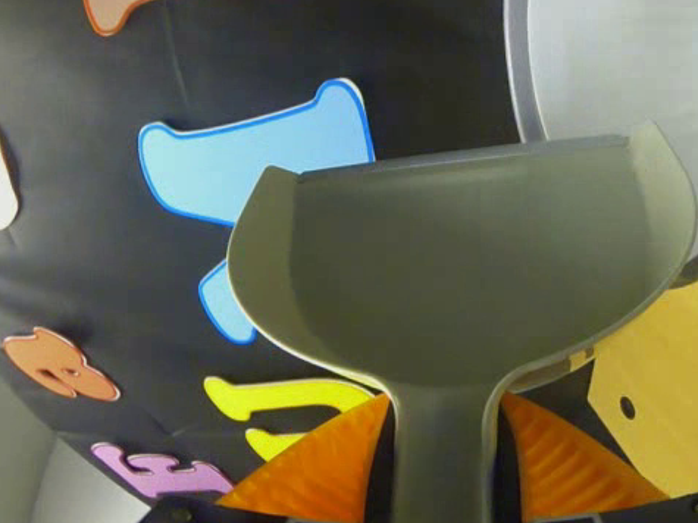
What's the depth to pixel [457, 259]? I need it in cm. 17
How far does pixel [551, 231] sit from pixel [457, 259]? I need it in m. 0.04
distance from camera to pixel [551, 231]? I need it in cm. 17
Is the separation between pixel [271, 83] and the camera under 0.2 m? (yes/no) No.
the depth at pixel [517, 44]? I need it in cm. 28
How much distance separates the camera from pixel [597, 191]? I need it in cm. 17
